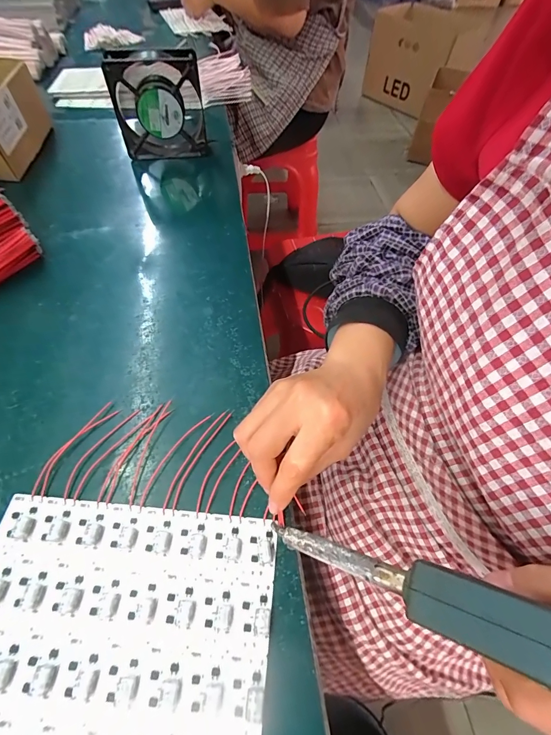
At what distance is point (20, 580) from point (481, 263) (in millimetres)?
357

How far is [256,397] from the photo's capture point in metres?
0.322

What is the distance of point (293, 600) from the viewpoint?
0.785 ft

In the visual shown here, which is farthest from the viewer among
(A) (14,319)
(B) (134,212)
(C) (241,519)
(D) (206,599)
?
(B) (134,212)

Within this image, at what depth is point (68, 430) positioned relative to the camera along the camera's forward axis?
0.300 meters

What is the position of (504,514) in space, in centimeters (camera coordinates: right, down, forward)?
(13.5, 8.6, 20.6)

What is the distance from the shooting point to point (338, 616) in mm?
307

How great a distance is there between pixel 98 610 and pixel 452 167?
39.7 centimetres

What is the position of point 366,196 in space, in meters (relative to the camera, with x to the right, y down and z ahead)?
(0.488, -0.914, 1.878)

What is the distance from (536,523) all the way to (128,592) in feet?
0.838

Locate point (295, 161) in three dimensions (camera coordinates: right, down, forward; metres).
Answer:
(0.064, -0.668, 1.139)

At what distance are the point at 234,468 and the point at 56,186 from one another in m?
0.458

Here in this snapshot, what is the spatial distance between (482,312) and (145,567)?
0.892 ft

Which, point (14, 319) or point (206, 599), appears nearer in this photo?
point (206, 599)

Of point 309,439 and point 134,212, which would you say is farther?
point 134,212

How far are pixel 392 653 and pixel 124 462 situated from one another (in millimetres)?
278

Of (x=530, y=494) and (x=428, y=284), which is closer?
(x=530, y=494)

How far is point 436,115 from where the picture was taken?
1743 mm

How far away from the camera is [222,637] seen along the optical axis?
0.227 metres

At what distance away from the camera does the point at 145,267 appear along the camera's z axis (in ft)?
1.342

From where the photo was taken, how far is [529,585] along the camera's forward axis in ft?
0.621

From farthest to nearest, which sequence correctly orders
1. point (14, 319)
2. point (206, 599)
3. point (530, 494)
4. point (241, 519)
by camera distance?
1. point (14, 319)
2. point (241, 519)
3. point (206, 599)
4. point (530, 494)

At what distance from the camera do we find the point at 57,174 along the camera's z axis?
486 millimetres
